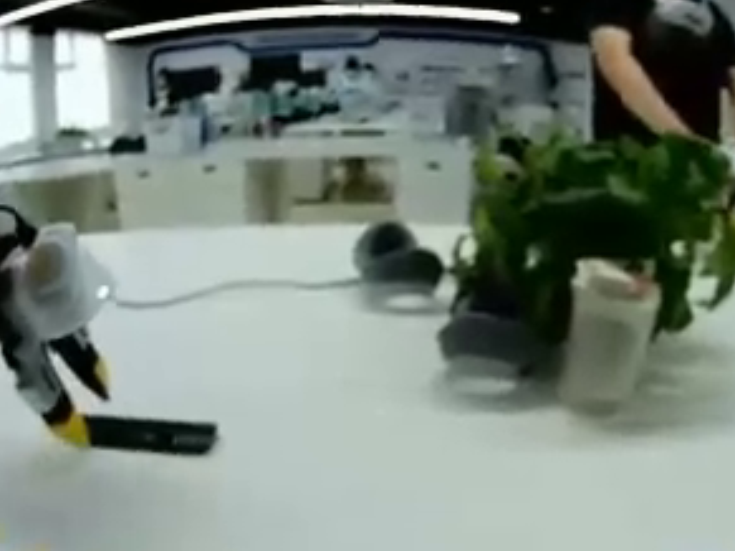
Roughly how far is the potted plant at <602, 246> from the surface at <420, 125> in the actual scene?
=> 317.7 centimetres
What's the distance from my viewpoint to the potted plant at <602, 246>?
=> 49.0 centimetres
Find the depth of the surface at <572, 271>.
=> 50.1 centimetres
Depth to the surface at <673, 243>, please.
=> 48.5 centimetres
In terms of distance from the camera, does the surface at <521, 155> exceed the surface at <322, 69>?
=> no
